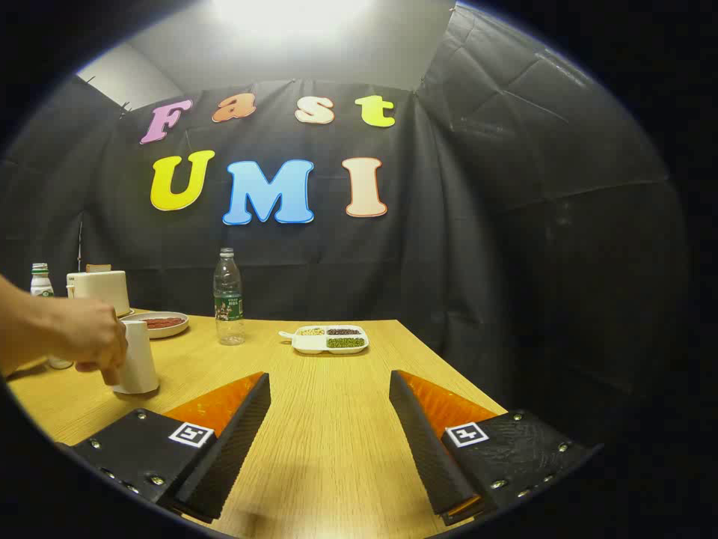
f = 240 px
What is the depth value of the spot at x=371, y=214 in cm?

87.2

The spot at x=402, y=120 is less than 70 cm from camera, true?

No.

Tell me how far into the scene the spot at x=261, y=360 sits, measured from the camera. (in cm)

38.1

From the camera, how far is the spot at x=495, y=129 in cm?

54.9

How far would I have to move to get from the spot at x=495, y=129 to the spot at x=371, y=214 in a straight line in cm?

57.4

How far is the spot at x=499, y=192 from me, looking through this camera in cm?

61.6

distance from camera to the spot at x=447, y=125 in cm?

76.1

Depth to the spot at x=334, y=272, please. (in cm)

85.8

